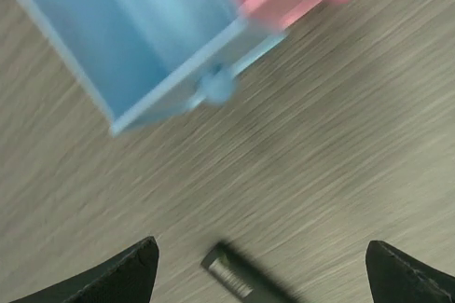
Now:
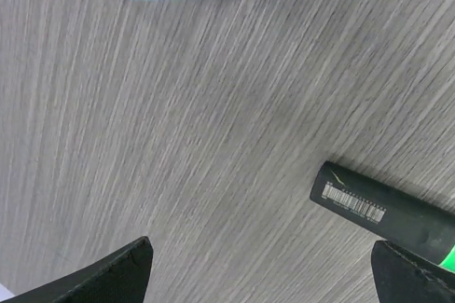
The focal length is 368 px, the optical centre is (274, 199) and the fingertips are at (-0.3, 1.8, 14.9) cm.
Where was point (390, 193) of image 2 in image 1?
[258, 278]
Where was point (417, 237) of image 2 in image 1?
out of view
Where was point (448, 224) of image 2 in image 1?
out of view
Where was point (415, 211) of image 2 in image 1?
[271, 295]
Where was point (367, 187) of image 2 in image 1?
[244, 270]
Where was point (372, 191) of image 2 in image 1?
[246, 274]
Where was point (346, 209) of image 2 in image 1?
[225, 280]
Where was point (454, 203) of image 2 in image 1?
[297, 294]
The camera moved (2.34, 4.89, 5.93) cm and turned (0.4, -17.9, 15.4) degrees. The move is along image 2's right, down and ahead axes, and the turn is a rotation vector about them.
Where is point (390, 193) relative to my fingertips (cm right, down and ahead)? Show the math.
In image 1: (258, 278)
Lens distortion: small
With the camera's turn undone = (258, 278) rotated by (-0.4, 17.9, -15.4) degrees = (398, 270)
Shift in y = 270 - 193 = 77 px
Pixels from centre = 270 - 199 = 71 px
Depth = (focal length * move down - pixels from centre * move ahead) / shift = (368 * 4.89 - 71 * 5.93) / 77 = (1799.52 - 421.03) / 77 = 1378.49 / 77 = 17.9 cm
Right of the camera = (x - centre x) * depth / focal length = (390 - 274) * 17.9 / 368 = 5.6 cm
Down from the camera = (y - centre y) * depth / focal length = (193 - 199) * 17.9 / 368 = -0.3 cm
Offset = (right, down, depth) - fingertips = (5.6, -0.3, 17.9) - (-0.3, 1.8, 14.9) = (5.9, -2.1, 3.0) cm
If I closed now, would that point be between the fingertips? no
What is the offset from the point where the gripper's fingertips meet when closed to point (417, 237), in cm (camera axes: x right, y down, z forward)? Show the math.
In image 1: out of view, so can't triangulate
Depth by eye: about 17.5 cm
Right of the camera = (x - centre x) * depth / focal length = (417 - 274) * 17.5 / 368 = 6.8 cm
Down from the camera = (y - centre y) * depth / focal length = (237 - 199) * 17.5 / 368 = 1.8 cm
Offset = (right, down, depth) - fingertips = (6.8, 1.8, 17.5) - (-0.3, 1.8, 14.9) = (7.1, 0.0, 2.6) cm
If I closed now, would that point be between the fingertips? no
